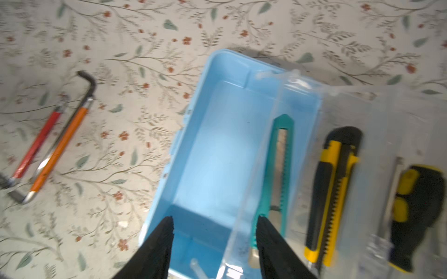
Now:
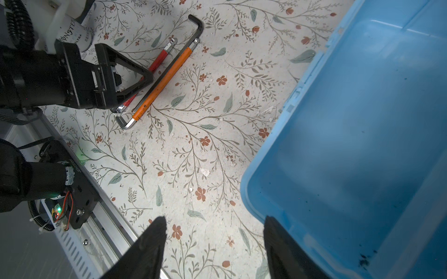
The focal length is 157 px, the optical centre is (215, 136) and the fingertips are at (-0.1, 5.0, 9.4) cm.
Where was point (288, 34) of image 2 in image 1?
[173, 90]
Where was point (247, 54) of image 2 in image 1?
[143, 109]
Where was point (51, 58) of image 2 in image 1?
out of view
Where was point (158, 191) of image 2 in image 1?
[80, 256]
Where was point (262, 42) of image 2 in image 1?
[153, 98]
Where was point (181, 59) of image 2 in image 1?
[78, 118]
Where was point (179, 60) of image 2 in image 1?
[76, 119]
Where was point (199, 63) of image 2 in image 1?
[98, 120]
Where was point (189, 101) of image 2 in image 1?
[95, 160]
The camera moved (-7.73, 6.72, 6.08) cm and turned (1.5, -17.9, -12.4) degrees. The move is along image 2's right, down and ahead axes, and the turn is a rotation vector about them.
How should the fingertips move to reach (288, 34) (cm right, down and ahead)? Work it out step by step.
In image 1: (173, 90)
Lens distortion: small
Corrected for the turn = (173, 90) rotated by (-1.5, 17.9, 12.4) degrees = (233, 93)
Parallax in y = 93 − 34 = 59 px
Pixels from centre = 93 − 136 = -43 px
Depth = (focal length × move down − pixels from centre × move ahead) ÷ parallax = (157 × 6.72 − (-43) × 6.08) ÷ 59 = (1055.04 − (-261.44)) ÷ 59 = 1316.48 ÷ 59 = 22.3 cm
Right of the camera ≈ 10.5 cm
Down from the camera ≈ -13.5 cm
From the fingertips = (right, down, depth) − fingertips = (10.5, -13.5, 22.3) − (-0.1, 5.0, 9.4) = (10.6, -18.5, 12.9) cm
Would the fingertips close on that exact spot? no
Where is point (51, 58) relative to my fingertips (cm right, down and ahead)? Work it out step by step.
In image 1: out of view, so can't triangulate
Estimated depth ≈ 17.5 cm
Right of the camera ≈ -18.4 cm
Down from the camera ≈ -8.2 cm
From the fingertips = (right, down, depth) − fingertips = (-18.4, -8.2, 17.5) − (-0.1, 5.0, 9.4) = (-18.3, -13.2, 8.1) cm
Would the fingertips close on that exact spot? no
